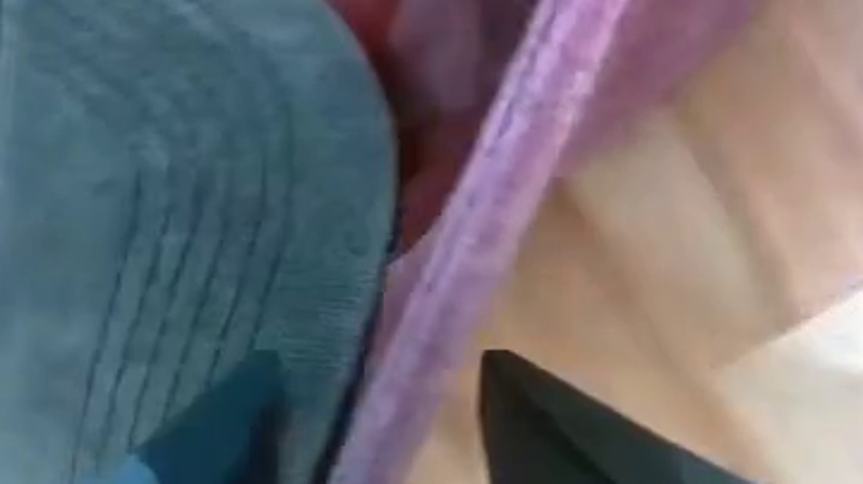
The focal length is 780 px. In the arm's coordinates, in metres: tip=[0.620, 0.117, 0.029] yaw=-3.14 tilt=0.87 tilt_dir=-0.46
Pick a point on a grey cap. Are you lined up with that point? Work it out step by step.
Grey cap: at (94, 212)
Spot straight below the gripper: (399, 398)
Error right in the picture ≈ -0.047 m
Error up in the picture ≈ 0.027 m
Picture right, in the arm's axes = (cos(yaw), sin(yaw)) = (cos(-3.14), sin(-3.14)) = (-1.000, -0.002)
Picture up, in the arm's axes = (-sin(yaw), cos(yaw)) = (0.002, -1.000)
Move = error right × picture right + error up × picture up = -0.047 × (-1.000, -0.002) + 0.027 × (0.002, -1.000) = (0.047, -0.027) m
Target = tip + move = (0.620, 0.117) + (0.047, -0.027) = (0.667, 0.090) m
Distance to move = √(0.047² + (-0.027)²) = 0.054 m
Lined up (within 0.02 m)? 0.054 ≥ 0.02, so no
